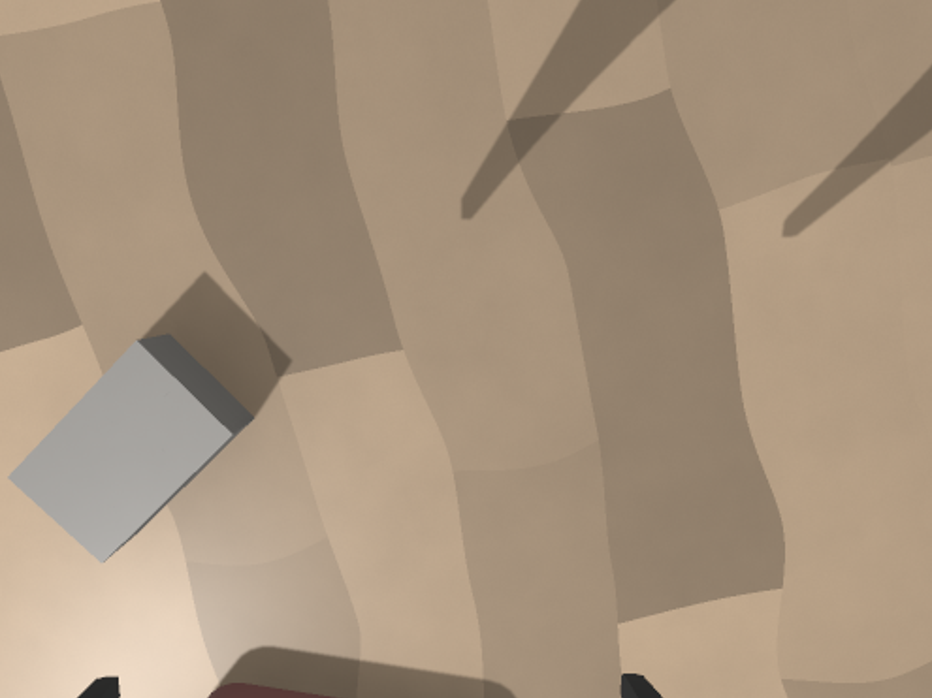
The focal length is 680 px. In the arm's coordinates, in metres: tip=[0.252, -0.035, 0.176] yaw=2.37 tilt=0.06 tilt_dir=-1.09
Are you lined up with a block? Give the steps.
Block: pixel (130, 444)
Where the gripper would land: (401, 493)
Offset right in the picture ≈ -0.091 m
Offset up in the picture ≈ 0.025 m
Picture right, in the arm's axes = (cos(yaw), sin(yaw)) = (cos(2.37), sin(2.37)) = (-0.717, 0.697)
Picture up, in the arm's axes = (-sin(yaw), cos(yaw)) = (-0.697, -0.717)
Move = offset right × picture right + offset up × picture up = -0.091 × (-0.717, 0.697) + 0.025 × (-0.697, -0.717) = (0.048, -0.081) m
Goal = tip + move = (0.252, -0.035) + (0.048, -0.081) = (0.300, -0.116) m
Distance to move = √(0.048² + (-0.081)²) = 0.094 m
Lined up (within 0.02 m)? 0.094 ≥ 0.02, so no
